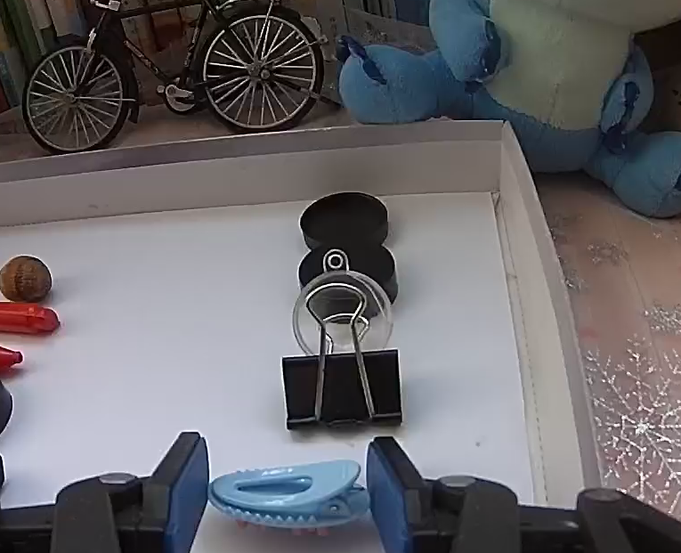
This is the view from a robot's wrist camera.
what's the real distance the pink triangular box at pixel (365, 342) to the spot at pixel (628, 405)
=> no pink triangular box visible
